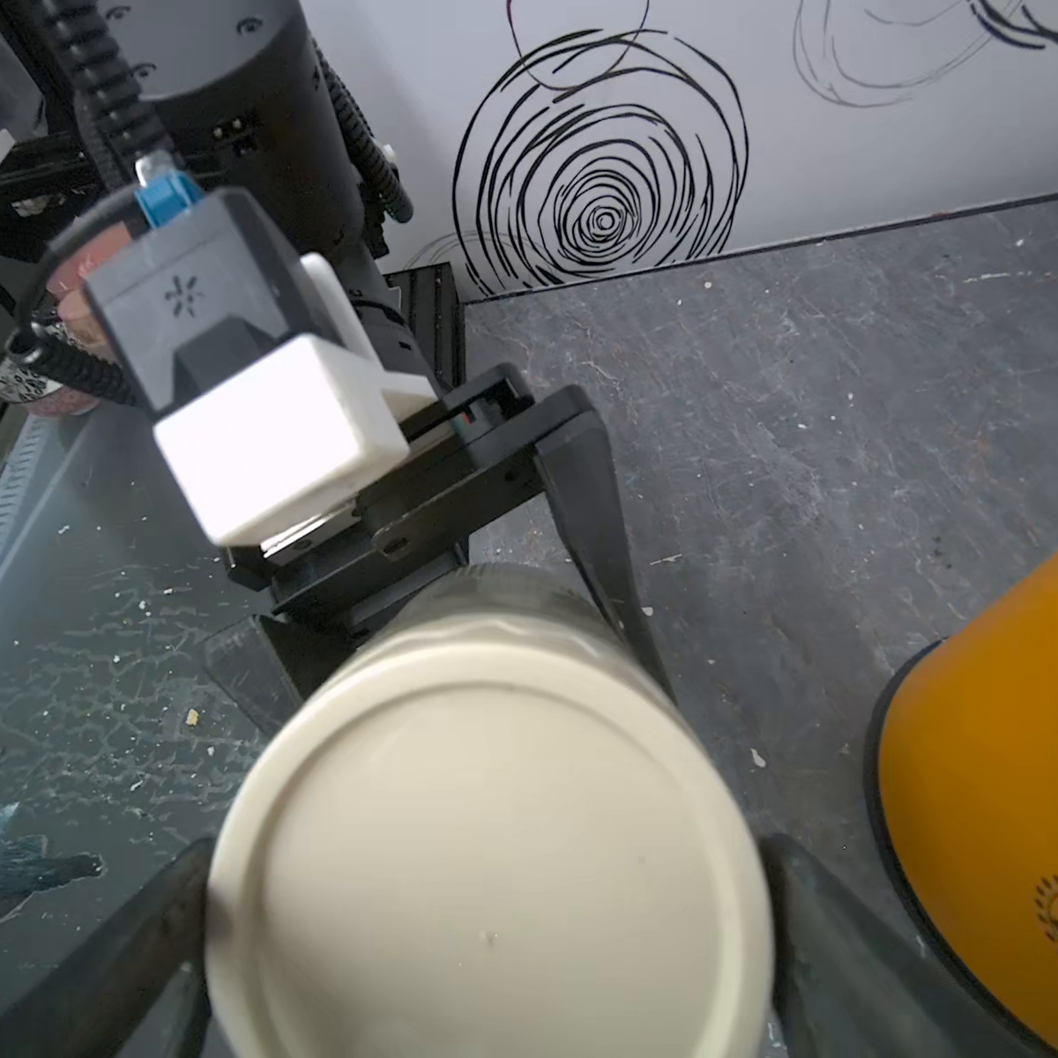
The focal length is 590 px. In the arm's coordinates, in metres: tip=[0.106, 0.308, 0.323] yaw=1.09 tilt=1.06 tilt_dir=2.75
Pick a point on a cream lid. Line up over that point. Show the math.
Cream lid: at (490, 807)
Spot straight below the gripper: (497, 863)
Gap right in the picture ~ 0.003 m
Gap up in the picture ~ 0.004 m
Picture right, in the arm's axes = (cos(yaw), sin(yaw)) = (cos(1.09), sin(1.09)) = (0.462, 0.887)
Picture up, in the arm's axes = (-sin(yaw), cos(yaw)) = (-0.887, 0.462)
Move = gap right * picture right + gap up * picture up = 0.003 * (0.462, 0.887) + 0.004 * (-0.887, 0.462) = (-0.002, 0.005) m
Goal = tip + move = (0.106, 0.308) + (-0.002, 0.005) = (0.104, 0.313) m
Length of the move = sqrt((-0.002)**2 + 0.005**2) = 0.005 m
Lined up to begin with (within 0.02 m)? 0.005 < 0.02, so yes
